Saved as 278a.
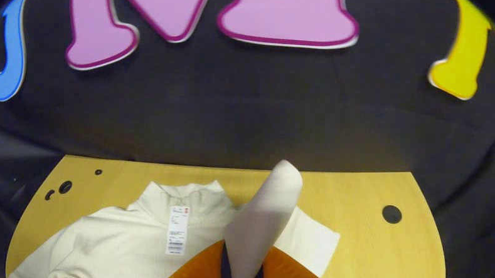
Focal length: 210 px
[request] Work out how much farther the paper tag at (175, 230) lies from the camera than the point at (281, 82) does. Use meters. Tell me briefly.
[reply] Close to 0.07 m.
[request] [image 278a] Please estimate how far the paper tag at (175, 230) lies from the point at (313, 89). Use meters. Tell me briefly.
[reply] They're about 0.35 m apart.
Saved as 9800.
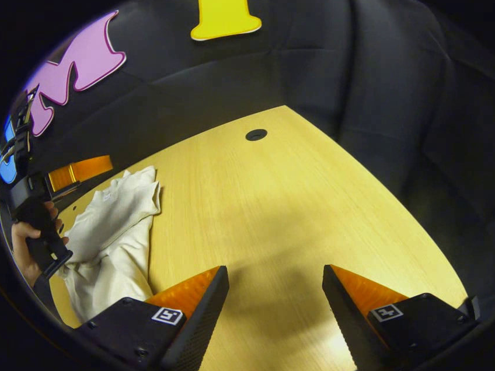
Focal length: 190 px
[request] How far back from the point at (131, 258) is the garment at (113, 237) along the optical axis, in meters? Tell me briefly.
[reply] It's 0.07 m farther away.
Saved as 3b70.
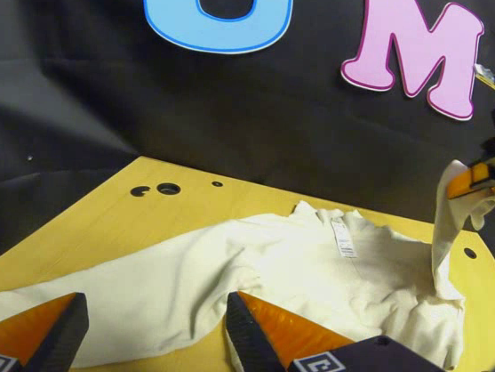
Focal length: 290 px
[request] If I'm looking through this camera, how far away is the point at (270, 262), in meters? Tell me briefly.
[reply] 0.47 m, roughly.
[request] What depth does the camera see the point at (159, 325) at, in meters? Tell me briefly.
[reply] Somewhere near 0.30 m.
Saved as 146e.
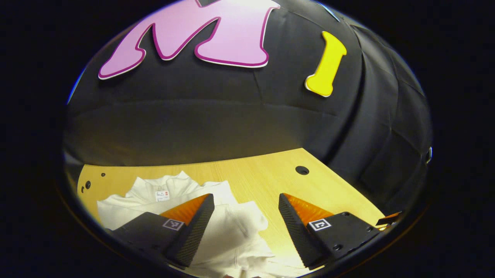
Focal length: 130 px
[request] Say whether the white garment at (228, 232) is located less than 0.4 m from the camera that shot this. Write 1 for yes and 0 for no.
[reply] 1
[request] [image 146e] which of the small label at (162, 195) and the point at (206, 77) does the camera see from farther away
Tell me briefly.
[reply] The small label at (162, 195) is deeper.
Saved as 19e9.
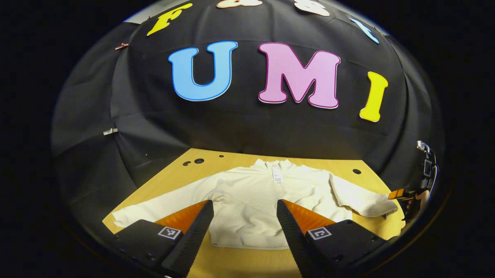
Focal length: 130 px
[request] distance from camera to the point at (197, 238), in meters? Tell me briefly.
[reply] It's roughly 0.07 m from the lens.
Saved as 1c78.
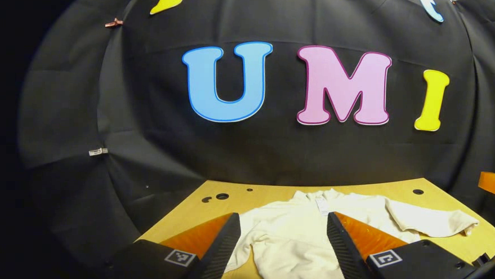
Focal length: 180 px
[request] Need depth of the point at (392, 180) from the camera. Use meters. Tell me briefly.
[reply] It's 0.59 m away.
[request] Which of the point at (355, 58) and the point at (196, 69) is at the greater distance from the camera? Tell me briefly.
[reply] It's the point at (196, 69).
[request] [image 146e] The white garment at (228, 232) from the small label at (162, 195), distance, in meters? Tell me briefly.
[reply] The distance is about 0.19 m.
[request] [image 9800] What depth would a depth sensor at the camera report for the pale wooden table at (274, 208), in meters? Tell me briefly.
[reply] Estimated at 0.28 m.
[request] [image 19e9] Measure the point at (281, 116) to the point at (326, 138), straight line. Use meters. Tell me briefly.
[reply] Just about 0.26 m.
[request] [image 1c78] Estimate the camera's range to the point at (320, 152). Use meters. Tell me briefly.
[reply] Roughly 0.63 m from the viewpoint.
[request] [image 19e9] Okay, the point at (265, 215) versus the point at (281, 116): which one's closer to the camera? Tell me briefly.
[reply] The point at (265, 215) is closer to the camera.
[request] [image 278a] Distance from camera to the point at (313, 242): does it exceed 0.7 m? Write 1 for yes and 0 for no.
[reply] 0
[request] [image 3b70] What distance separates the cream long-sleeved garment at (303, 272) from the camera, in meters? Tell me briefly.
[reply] It's 0.46 m away.
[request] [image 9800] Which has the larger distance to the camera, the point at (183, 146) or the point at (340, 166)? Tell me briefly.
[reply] The point at (183, 146) is the farther one.
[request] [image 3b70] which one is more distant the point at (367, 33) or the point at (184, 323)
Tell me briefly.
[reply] The point at (367, 33).
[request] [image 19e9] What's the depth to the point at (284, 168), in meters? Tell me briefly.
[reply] Approximately 0.59 m.
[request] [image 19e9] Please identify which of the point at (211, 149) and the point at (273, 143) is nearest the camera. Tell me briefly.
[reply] Going with the point at (273, 143).
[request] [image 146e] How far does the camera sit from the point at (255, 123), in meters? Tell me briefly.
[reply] Roughly 0.30 m from the viewpoint.
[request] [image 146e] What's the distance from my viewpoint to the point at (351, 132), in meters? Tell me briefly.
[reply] 0.46 m or so.
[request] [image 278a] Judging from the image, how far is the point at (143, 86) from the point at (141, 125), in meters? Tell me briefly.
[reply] Looks like 0.10 m.
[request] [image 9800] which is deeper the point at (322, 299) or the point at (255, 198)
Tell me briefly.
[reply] Looks like the point at (255, 198).
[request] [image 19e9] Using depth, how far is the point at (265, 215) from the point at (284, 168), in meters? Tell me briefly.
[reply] Close to 0.32 m.
